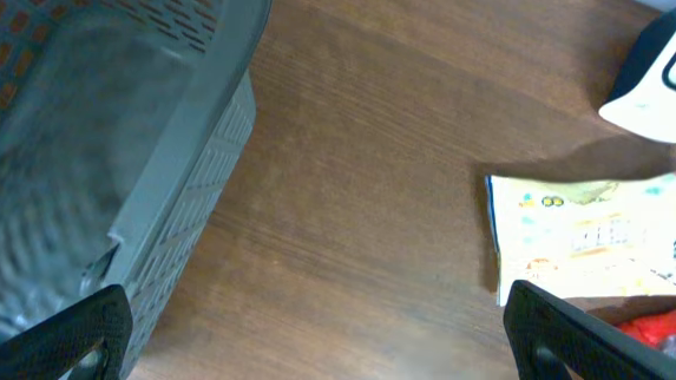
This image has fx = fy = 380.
What's the approach distance from the fingertips to the yellow snack packet at (591, 238)? -> 24.4 cm
Current distance from fingertips to the white scanner at (662, 85)? -> 43.2 cm
Find the left/right offset of the yellow snack packet at (591, 238) relative to the tips of the gripper. -> Right by 27.4 cm
Would the hand remain short of the grey perforated basket at (60, 132) following a 20 cm forward move along its axis? Return a boolean. -> True
Q: lateral offset of the grey perforated basket at (60, 132) from the end effector's fingertips. -> Left by 27.4 cm
